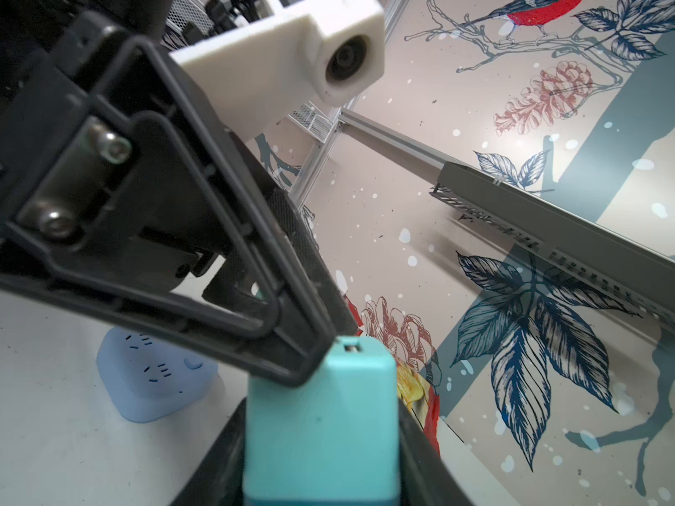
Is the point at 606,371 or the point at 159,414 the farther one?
the point at 606,371

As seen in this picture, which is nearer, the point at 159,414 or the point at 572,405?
the point at 159,414

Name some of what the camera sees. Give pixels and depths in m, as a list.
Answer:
- pale blue socket cube (149, 377): 0.262 m

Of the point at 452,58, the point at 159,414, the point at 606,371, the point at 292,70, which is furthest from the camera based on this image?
the point at 452,58

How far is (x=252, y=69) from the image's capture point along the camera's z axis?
0.356ft

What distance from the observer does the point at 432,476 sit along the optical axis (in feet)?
0.21

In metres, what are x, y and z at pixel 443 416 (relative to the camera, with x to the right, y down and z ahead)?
(0.217, 0.316, 0.605)

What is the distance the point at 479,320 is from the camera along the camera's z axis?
60.1 cm

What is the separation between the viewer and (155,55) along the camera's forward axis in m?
0.06

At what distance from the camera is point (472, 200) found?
488 millimetres

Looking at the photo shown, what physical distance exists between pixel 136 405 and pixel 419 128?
0.74 metres

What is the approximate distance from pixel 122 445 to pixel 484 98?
81.2cm

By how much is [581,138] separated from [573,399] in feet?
1.44

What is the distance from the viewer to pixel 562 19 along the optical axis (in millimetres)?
591

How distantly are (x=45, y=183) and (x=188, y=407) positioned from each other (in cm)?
30.1

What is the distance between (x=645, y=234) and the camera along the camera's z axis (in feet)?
1.61

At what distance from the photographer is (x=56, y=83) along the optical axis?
0.225 ft

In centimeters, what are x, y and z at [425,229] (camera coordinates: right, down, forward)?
(20.5, -5.2, 68.4)
